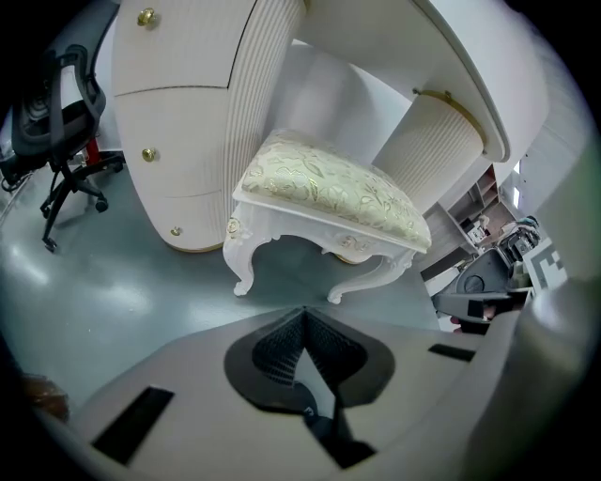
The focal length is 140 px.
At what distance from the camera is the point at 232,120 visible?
0.792 ft

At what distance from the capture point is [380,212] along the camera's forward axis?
165 mm

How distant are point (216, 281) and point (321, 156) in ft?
1.471

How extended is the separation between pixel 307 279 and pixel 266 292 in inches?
6.43

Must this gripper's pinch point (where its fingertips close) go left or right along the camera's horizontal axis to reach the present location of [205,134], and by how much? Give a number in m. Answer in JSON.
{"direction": "left", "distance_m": 0.222}

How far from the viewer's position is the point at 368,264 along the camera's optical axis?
704 millimetres

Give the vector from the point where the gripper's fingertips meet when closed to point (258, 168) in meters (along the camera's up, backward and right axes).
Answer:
(0.130, -0.030, -0.054)

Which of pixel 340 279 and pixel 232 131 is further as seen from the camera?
pixel 340 279

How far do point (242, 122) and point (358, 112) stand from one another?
61.7 cm

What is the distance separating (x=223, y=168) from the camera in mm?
323

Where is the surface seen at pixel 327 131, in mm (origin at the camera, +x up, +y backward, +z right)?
(558, -619, 134)

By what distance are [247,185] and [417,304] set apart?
3.346 feet

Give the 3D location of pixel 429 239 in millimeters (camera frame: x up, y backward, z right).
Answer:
(1, -213, 241)

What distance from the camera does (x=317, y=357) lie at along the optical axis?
3.49 inches

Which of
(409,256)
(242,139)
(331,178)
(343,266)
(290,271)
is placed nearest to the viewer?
(331,178)

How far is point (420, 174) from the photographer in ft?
1.242

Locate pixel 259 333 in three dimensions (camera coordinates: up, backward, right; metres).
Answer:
(-0.054, -0.070, -0.024)

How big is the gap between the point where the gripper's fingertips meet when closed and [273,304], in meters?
0.368

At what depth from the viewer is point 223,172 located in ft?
1.091

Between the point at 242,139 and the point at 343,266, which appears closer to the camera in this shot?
the point at 242,139

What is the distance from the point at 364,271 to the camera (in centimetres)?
66.2

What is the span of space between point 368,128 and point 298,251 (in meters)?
0.732

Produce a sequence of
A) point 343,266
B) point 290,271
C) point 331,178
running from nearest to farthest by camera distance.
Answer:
point 331,178 → point 290,271 → point 343,266

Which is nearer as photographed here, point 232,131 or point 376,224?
point 376,224

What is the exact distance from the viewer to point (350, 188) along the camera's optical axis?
162mm

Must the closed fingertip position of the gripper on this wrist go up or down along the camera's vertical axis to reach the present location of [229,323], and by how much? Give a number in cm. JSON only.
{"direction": "down", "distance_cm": 19.0}

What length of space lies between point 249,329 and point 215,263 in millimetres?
241
